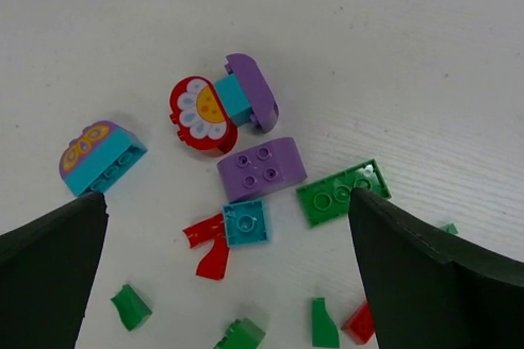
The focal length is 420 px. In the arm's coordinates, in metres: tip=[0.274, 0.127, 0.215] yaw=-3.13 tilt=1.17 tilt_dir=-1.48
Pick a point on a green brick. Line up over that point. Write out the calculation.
Green brick: pixel (326, 197)
Going straight down, the gripper lands at: (285, 236)
Gap right in the picture ≈ 0.033 m
Gap up in the picture ≈ 0.028 m
Picture right, in the arm's axes = (cos(yaw), sin(yaw)) = (cos(-3.13), sin(-3.13)) = (-1.000, -0.012)
Picture up, in the arm's axes = (-sin(yaw), cos(yaw)) = (0.012, -1.000)
Move = gap right × picture right + gap up × picture up = 0.033 × (-1.000, -0.012) + 0.028 × (0.012, -1.000) = (-0.033, -0.028) m
Goal = tip + move = (0.274, 0.127) + (-0.033, -0.028) = (0.241, 0.099) m
Length of the move = √((-0.033)² + (-0.028)²) = 0.043 m
Lined up to begin with (within 0.02 m)? 0.043 ≥ 0.02, so no
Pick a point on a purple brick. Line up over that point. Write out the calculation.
Purple brick: pixel (259, 170)
Going straight down, the gripper lands at: (285, 236)
Gap right in the picture ≈ -0.012 m
Gap up in the picture ≈ 0.044 m
Picture right, in the arm's axes = (cos(yaw), sin(yaw)) = (cos(-3.13), sin(-3.13)) = (-1.000, -0.012)
Picture up, in the arm's axes = (-sin(yaw), cos(yaw)) = (0.012, -1.000)
Move = gap right × picture right + gap up × picture up = -0.012 × (-1.000, -0.012) + 0.044 × (0.012, -1.000) = (0.013, -0.044) m
Goal = tip + move = (0.274, 0.127) + (0.013, -0.044) = (0.287, 0.083) m
Length of the move = √(0.013² + (-0.044)²) = 0.046 m
Lined up to begin with (within 0.02 m)? 0.046 ≥ 0.02, so no
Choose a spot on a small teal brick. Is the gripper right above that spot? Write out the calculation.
Small teal brick: pixel (233, 99)
Going straight down, the gripper lands at: (285, 236)
Gap right in the picture ≈ -0.031 m
Gap up in the picture ≈ 0.102 m
Picture right, in the arm's axes = (cos(yaw), sin(yaw)) = (cos(-3.13), sin(-3.13)) = (-1.000, -0.012)
Picture up, in the arm's axes = (-sin(yaw), cos(yaw)) = (0.012, -1.000)
Move = gap right × picture right + gap up × picture up = -0.031 × (-1.000, -0.012) + 0.102 × (0.012, -1.000) = (0.032, -0.102) m
Goal = tip + move = (0.274, 0.127) + (0.032, -0.102) = (0.306, 0.025) m
Length of the move = √(0.032² + (-0.102)²) = 0.107 m
Lined up (within 0.02 m)? 0.107 ≥ 0.02, so no
